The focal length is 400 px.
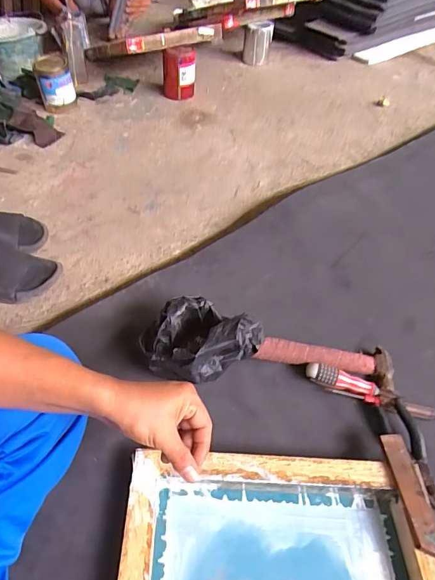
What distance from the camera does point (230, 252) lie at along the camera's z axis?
847mm

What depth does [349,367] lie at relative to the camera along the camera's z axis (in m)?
0.658

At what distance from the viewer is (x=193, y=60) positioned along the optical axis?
4.294 feet

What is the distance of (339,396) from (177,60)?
115.6 centimetres

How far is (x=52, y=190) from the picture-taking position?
1002 millimetres

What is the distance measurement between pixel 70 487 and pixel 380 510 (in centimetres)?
41.4

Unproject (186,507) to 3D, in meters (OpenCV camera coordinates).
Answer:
(-0.042, 0.287, 0.513)

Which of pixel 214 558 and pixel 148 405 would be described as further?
pixel 214 558

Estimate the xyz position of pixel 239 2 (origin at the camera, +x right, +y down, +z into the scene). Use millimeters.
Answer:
(67, -944, 1392)

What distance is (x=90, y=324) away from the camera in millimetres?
689

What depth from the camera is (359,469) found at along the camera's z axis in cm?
53.6

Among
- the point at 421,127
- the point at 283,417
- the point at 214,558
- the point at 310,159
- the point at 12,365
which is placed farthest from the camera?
the point at 421,127

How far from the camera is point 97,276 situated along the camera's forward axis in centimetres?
82.6

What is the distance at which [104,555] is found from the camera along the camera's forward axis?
1.546 feet

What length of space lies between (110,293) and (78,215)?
28.0 centimetres

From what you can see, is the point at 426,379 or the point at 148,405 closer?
the point at 148,405

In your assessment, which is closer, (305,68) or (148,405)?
(148,405)

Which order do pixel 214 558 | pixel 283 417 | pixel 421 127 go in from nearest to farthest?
1. pixel 214 558
2. pixel 283 417
3. pixel 421 127

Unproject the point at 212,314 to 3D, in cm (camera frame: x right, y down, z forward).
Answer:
(-0.9, 4.1, 66.1)

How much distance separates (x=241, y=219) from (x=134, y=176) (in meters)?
0.335

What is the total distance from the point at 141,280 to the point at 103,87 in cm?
91.4

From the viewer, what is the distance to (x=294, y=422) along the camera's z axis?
0.620 metres

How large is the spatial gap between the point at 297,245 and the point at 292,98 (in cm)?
76.7
